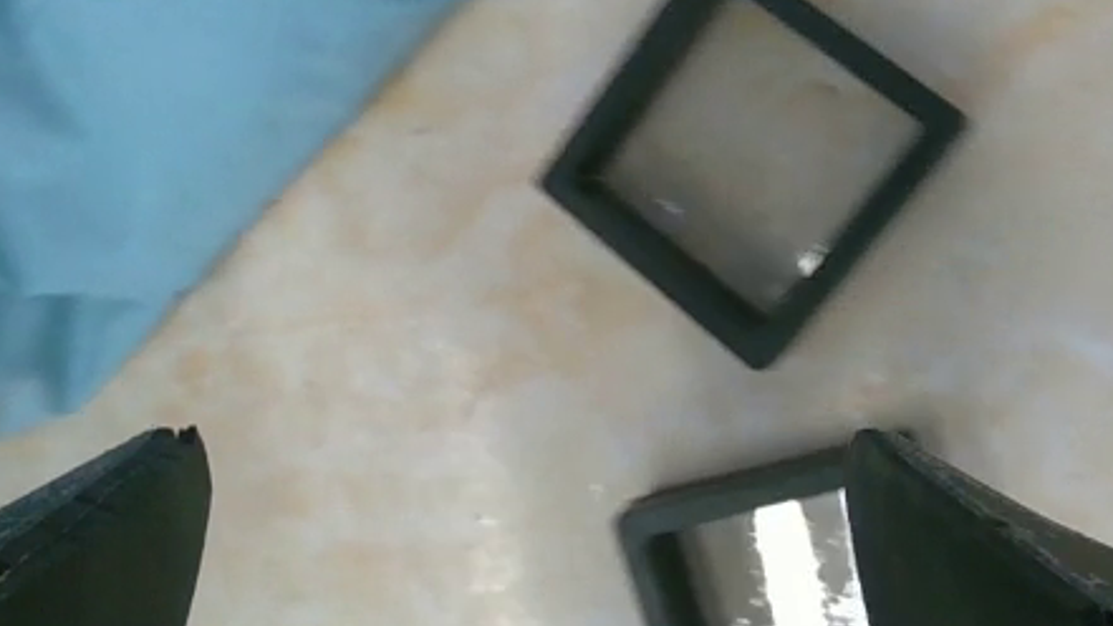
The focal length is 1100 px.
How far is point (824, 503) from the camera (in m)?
0.253
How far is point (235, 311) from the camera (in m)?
0.326
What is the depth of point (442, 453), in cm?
29.9
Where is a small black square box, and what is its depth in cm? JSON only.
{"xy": [755, 326], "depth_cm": 24.1}
